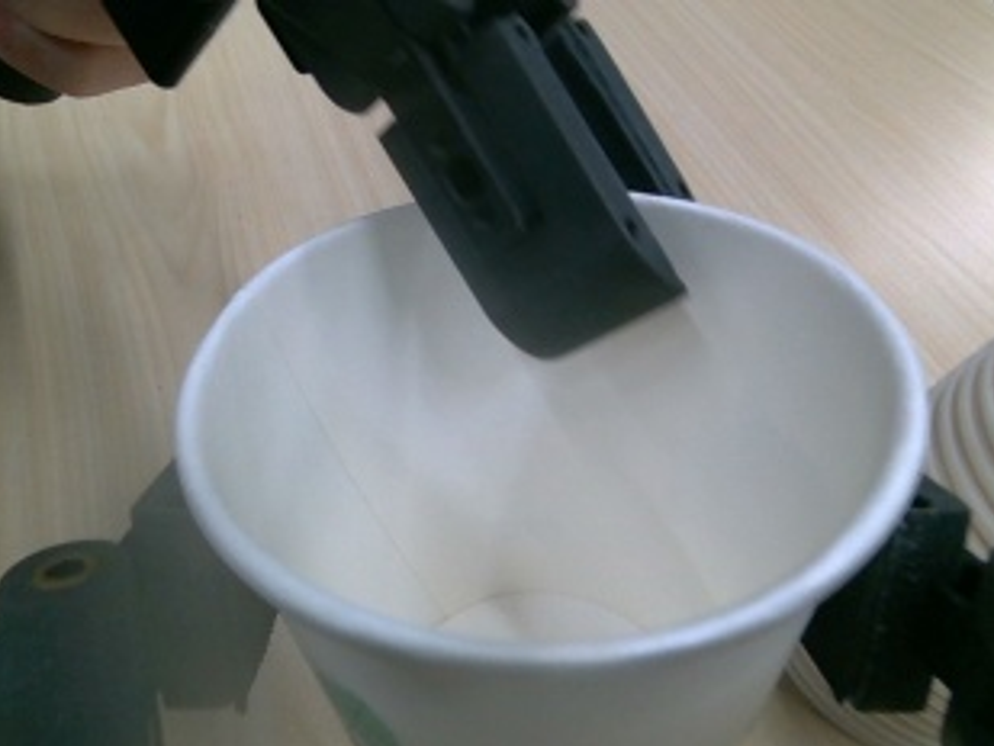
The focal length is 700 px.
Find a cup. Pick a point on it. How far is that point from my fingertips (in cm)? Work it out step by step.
Where the fingertips would meet: pixel (510, 439), depth ~ 11.2 cm
Cup: pixel (548, 419), depth ~ 9.8 cm
Forward = object depth - fingertip depth = 9.8 - 11.2 = -1.4 cm
Right of the fingertips ~ 0.4 cm
Down from the fingertips ~ -0.4 cm
Distance = sqrt(forward**2 + right**2 + down**2) = sqrt((-1.4)**2 + 0.4**2 + (-0.4)**2) = 1.5 cm
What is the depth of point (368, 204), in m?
0.275
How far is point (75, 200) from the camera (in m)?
0.260
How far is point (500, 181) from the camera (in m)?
0.086
